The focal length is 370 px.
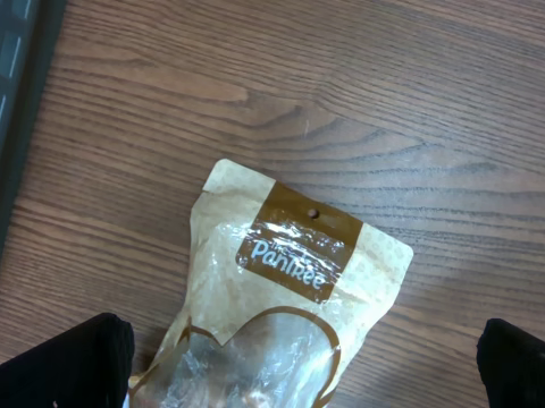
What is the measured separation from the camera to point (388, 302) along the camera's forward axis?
255mm

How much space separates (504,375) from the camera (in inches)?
3.16

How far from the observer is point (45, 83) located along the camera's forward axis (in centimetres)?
28.1

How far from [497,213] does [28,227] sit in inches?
13.52

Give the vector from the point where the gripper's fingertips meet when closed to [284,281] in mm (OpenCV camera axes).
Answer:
(2, 19, 155)

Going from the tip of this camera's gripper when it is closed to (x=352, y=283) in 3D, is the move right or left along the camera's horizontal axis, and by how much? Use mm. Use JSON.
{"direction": "right", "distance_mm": 49}

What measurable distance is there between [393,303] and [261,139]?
6.01 inches

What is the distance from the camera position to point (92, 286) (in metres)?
0.281

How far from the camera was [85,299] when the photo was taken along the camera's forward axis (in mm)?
281

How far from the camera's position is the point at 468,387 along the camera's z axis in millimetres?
259

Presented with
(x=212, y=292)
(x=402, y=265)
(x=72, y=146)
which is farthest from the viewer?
(x=72, y=146)

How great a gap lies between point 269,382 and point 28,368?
0.205 m

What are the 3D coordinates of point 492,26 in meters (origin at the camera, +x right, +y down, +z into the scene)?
(0.159, -0.129, 0.253)

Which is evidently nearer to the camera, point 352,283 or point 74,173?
point 352,283

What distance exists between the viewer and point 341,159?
26.4cm

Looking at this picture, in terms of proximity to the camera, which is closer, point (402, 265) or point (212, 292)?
point (212, 292)

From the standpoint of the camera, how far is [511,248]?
25.4 cm

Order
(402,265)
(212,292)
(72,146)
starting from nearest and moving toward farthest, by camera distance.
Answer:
(212,292), (402,265), (72,146)

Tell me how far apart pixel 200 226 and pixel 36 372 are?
0.596ft

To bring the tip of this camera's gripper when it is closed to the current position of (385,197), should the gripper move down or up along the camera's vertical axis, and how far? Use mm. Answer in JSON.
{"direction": "up", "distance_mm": 38}

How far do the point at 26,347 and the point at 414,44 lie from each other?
0.362 meters

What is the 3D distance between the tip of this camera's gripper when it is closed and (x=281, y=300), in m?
0.158

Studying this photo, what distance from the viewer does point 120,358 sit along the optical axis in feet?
0.324

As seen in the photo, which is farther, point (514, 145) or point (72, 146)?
point (72, 146)

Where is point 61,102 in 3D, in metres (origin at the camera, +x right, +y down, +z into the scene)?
(-0.153, -0.074, 0.280)

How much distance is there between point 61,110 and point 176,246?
0.130 m

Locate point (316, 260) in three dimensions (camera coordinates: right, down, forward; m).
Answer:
(0.030, 0.038, 0.249)
